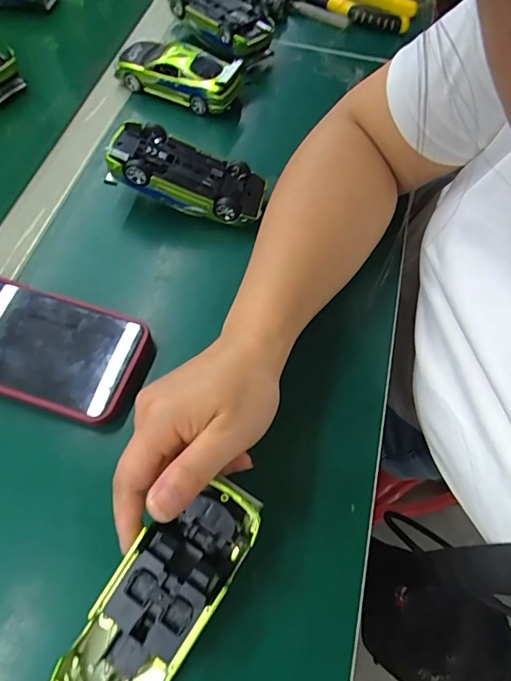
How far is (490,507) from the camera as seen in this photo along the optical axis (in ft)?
0.811

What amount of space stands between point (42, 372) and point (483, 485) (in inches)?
11.38

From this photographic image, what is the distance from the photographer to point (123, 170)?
345 mm

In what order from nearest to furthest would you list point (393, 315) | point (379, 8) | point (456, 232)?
point (456, 232) < point (393, 315) < point (379, 8)

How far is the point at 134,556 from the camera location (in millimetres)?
230

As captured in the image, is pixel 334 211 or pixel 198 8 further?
pixel 198 8

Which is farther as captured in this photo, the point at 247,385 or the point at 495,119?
the point at 495,119

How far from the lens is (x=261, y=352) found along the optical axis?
258 mm

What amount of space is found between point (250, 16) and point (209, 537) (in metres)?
0.493

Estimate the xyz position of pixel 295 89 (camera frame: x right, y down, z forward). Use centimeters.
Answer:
(4.3, -27.0, 47.0)

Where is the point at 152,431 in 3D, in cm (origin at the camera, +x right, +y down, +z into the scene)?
(-5.3, 4.7, 22.5)

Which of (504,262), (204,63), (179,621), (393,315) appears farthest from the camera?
(204,63)

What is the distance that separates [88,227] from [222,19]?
260mm

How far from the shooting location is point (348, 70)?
1.568ft

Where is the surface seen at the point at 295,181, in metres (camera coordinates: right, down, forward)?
(0.030, -0.119, 0.327)

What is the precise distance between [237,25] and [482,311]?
388mm

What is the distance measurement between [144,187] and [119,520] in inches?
9.91

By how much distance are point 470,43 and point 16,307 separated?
343 mm

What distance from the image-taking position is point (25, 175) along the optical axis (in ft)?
1.347

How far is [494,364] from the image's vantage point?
0.805ft

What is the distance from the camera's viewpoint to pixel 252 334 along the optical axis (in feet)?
0.869

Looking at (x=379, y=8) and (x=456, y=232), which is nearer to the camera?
(x=456, y=232)

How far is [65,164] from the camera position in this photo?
41.4 centimetres
